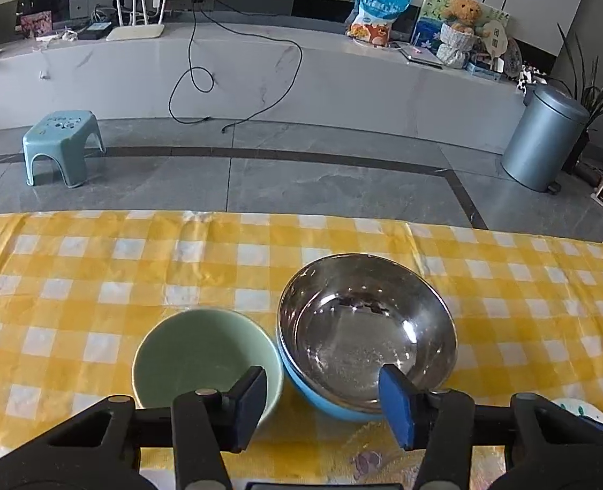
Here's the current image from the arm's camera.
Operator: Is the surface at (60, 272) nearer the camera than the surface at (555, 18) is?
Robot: Yes
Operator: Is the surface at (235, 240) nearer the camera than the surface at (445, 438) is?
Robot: No
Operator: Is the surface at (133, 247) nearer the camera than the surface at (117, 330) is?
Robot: No
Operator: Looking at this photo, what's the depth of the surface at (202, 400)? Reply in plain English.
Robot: The depth of the surface at (202, 400) is 9.4cm.
